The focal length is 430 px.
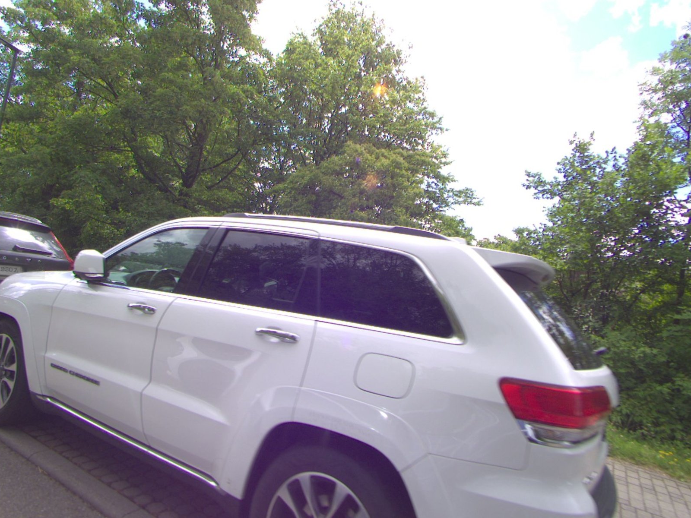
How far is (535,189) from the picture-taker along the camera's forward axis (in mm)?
8969

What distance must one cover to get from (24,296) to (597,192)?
891cm

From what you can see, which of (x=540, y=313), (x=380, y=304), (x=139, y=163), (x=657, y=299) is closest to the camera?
(x=540, y=313)

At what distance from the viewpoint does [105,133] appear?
11.6 m

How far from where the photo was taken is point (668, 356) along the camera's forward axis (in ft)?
21.4

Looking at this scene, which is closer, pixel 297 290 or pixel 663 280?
pixel 297 290

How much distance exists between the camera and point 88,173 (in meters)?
9.64

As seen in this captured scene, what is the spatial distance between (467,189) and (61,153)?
34.1ft

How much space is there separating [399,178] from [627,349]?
5.30 meters

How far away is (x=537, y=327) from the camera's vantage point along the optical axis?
5.27ft

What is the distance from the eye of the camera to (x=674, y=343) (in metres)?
6.84

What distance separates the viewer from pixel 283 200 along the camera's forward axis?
31.8 feet

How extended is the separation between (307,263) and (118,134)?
12.0 metres

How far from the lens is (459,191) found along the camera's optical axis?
39.3 ft

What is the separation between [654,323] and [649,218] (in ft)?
10.1

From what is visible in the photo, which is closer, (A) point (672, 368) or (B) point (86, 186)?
(A) point (672, 368)

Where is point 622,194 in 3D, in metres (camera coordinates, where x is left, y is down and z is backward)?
(-5.81, -1.29, -9.02)

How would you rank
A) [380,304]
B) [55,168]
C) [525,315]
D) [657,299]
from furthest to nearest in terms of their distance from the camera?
[55,168], [657,299], [380,304], [525,315]

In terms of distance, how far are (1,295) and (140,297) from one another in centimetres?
159

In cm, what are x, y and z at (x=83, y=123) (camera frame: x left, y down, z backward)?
(641, -318, -1046)

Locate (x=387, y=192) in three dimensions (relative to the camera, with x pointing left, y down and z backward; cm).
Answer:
(-87, -134, -893)

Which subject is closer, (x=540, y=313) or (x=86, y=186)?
(x=540, y=313)

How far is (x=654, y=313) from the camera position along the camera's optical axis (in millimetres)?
8478
